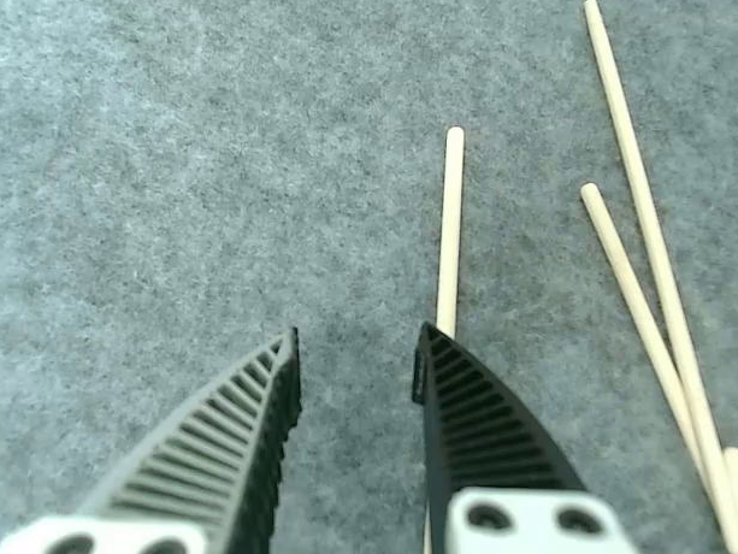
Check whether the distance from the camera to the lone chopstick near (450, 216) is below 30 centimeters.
yes
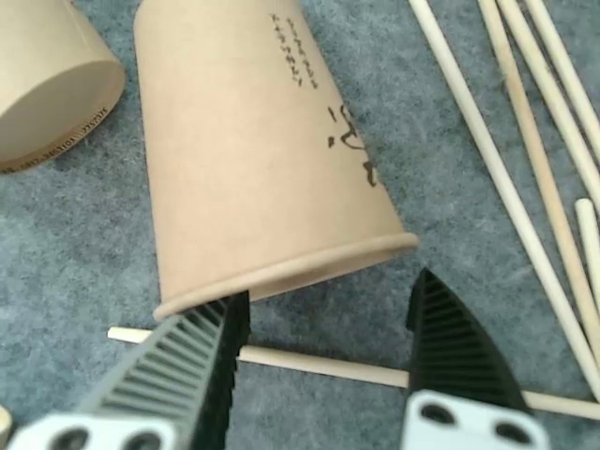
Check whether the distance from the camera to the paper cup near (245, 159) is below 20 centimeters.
yes
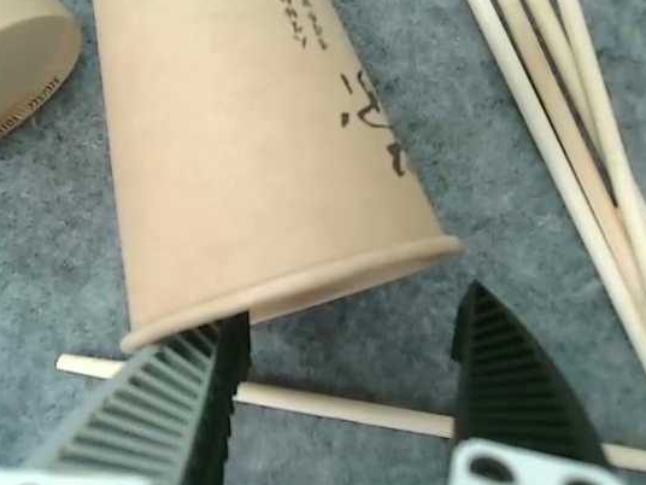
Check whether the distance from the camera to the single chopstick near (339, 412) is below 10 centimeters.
no
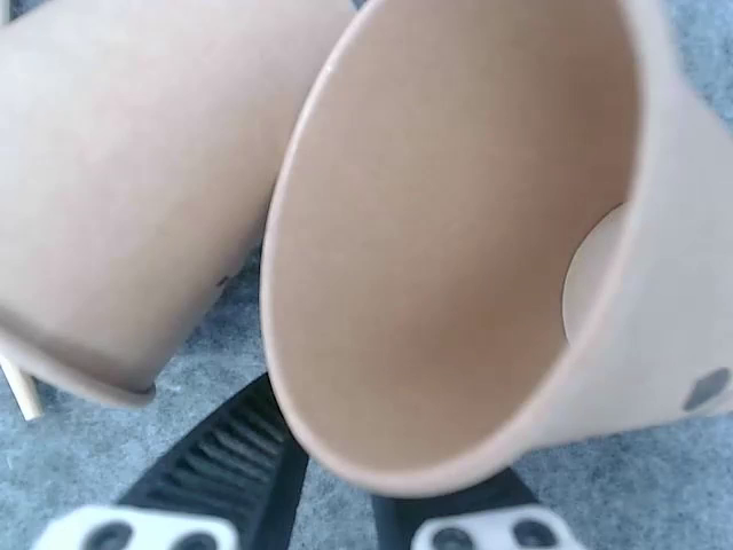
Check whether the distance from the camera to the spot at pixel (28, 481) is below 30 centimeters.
yes
